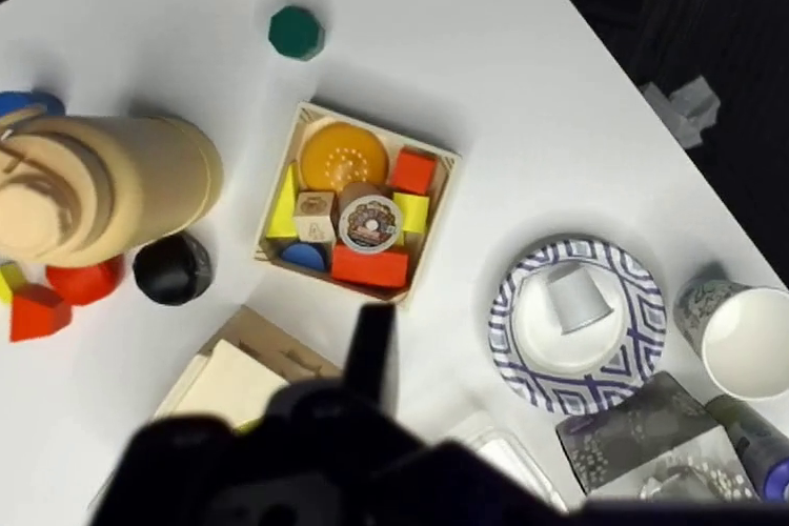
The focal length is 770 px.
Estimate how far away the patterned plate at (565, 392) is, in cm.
65.8
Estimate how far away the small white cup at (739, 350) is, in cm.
59.0
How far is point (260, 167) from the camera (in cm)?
64.3
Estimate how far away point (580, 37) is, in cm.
64.8
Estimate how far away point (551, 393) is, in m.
0.67
